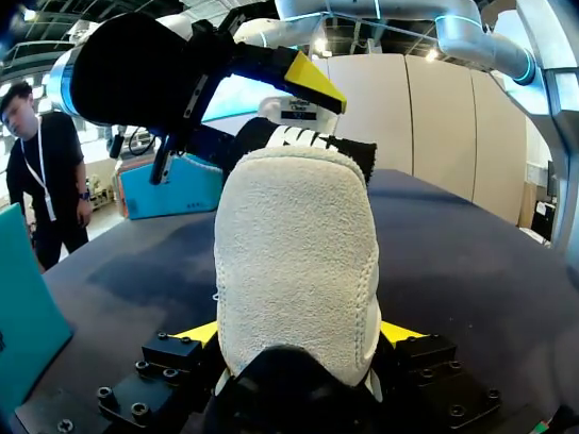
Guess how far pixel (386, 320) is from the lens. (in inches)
Roughly 5.7 inches

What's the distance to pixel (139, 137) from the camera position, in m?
Roughly 2.573 metres

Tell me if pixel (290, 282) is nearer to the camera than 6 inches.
Yep

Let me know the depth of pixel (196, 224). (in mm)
Roughly 421 millimetres

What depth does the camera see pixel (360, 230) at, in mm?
Roughly 75 millimetres

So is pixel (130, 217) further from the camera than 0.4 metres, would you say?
Yep

